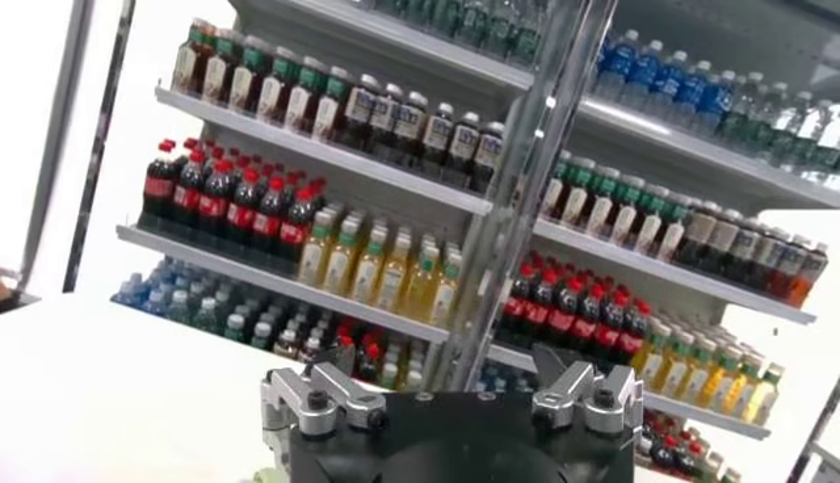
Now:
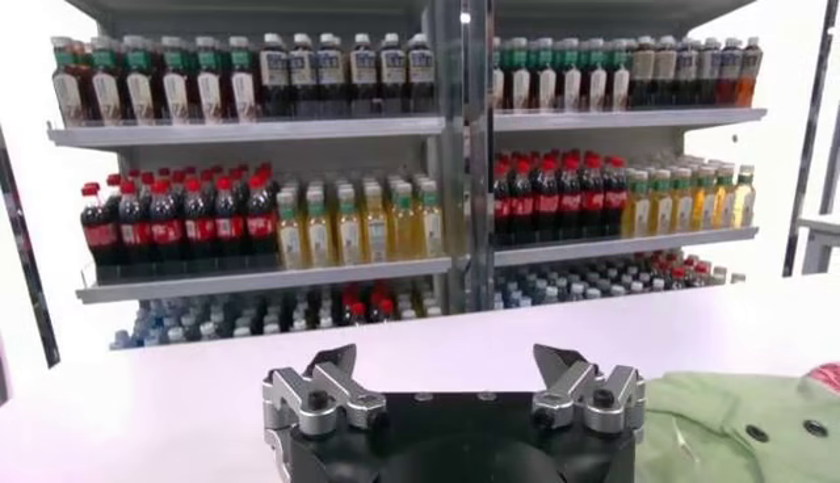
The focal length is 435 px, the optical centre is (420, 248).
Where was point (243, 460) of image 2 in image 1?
[150, 450]
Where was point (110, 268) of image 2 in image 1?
[153, 217]
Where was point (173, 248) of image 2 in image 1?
[211, 222]
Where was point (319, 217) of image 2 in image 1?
[346, 246]
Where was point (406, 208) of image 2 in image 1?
[426, 270]
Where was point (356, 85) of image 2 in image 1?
[424, 146]
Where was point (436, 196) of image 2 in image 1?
[458, 271]
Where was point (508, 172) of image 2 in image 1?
[535, 275]
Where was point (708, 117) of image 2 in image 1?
[751, 301]
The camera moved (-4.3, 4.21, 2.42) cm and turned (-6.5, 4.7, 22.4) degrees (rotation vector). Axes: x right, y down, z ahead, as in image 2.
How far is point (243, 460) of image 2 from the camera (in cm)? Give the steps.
Match in image 1: (150, 450)
Lens distortion: small
With the camera's turn undone = (150, 450) rotated by (6.5, -4.7, -22.4) degrees = (206, 493)
Disparity in x = 206 - 243 = -37 px
Pixels from centre = 206 - 420 = -214 px
Depth = (focal length * move right - pixels from centre * move ahead) / disparity = (435 * (-4.3) - (-214) * 2.42) / (-37) = (-1870.5 - (-517.88)) / (-37) = -1352.62 / (-37) = 36.6 cm
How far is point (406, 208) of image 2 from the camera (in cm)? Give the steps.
Match in image 1: (426, 270)
Lens distortion: small
With the camera's turn undone = (426, 270) rotated by (6.5, -4.7, -22.4) degrees = (390, 225)
Disparity in y = 225 - 208 = 17 px
Pixels from centre = 225 - 248 = -23 px
Depth = (focal length * move down - pixels from centre * move ahead) / disparity = (435 * 4.21 - (-23) * 2.42) / 17 = (1831.35 - (-55.66)) / 17 = 1887.01 / 17 = 111.0 cm
